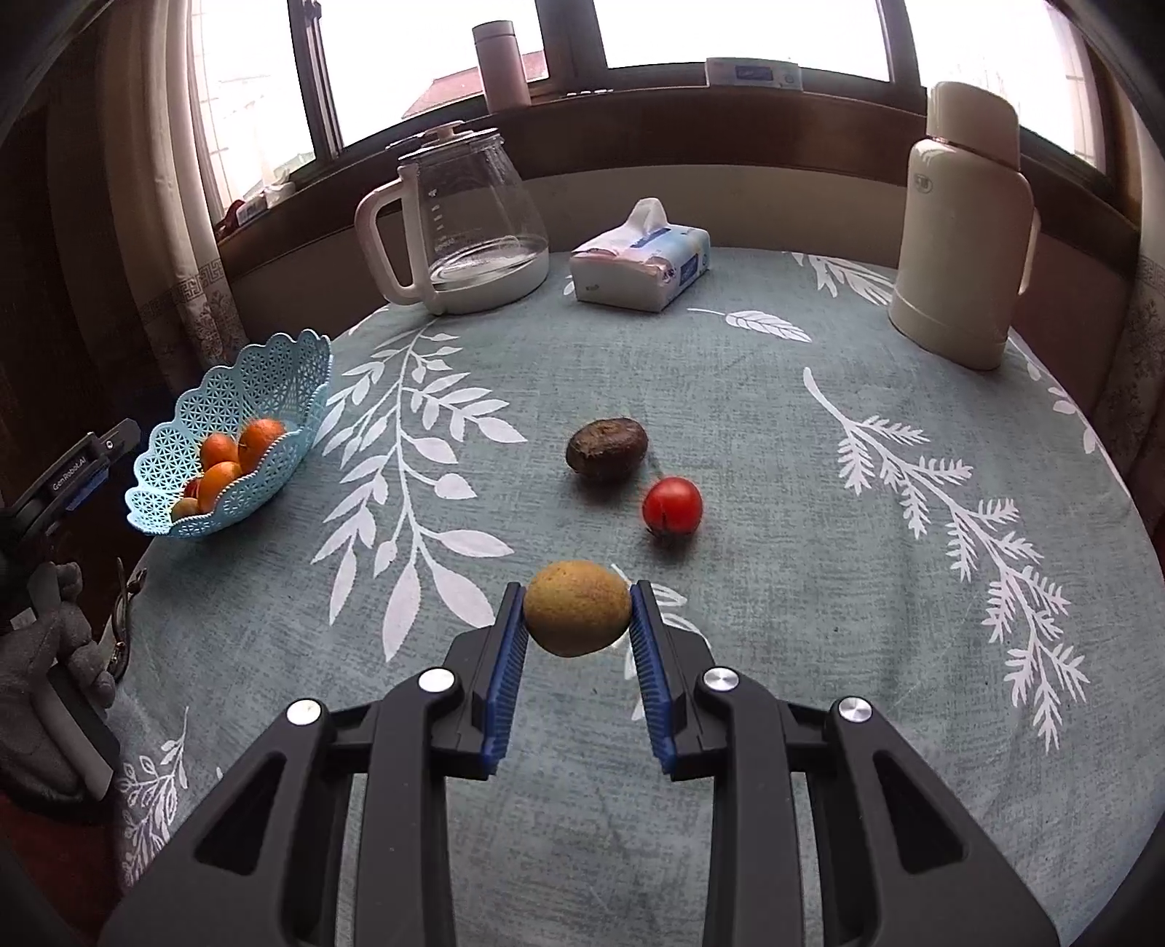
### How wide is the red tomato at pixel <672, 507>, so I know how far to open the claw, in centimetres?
2.7

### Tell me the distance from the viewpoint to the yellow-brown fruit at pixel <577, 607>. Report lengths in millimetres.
106

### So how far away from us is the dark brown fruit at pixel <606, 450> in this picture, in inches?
8.5

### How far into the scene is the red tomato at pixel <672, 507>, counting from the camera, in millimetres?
188

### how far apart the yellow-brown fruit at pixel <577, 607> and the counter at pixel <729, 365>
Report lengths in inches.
9.1

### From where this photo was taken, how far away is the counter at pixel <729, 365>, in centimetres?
28.2

